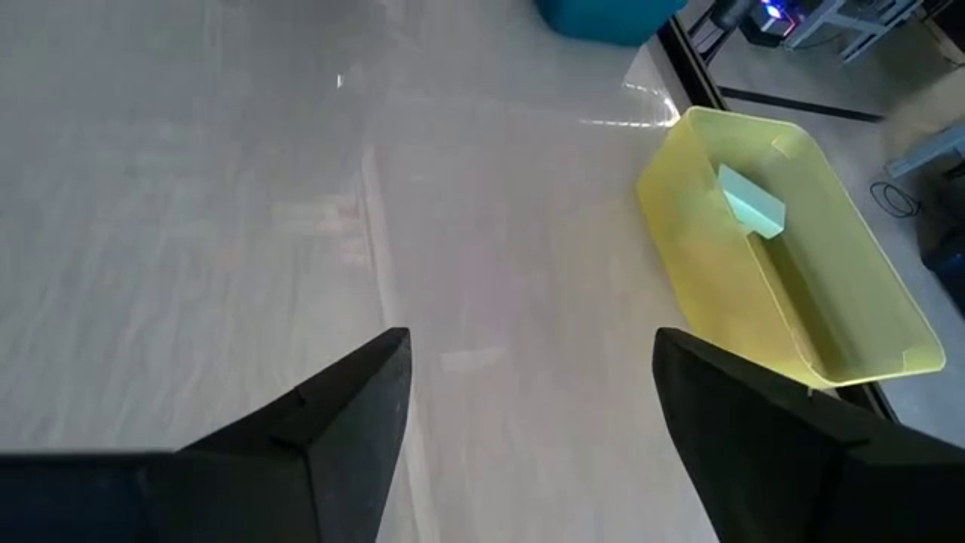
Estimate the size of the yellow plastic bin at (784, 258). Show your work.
Real size ~ 20.9 cm
Edge pixels: (680, 117), (847, 385)
Size in pixels = sqrt((847 - 680)**2 + (385 - 117)**2) = 316 px
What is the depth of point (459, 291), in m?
0.27
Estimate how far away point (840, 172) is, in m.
2.37
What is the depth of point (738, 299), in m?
0.28
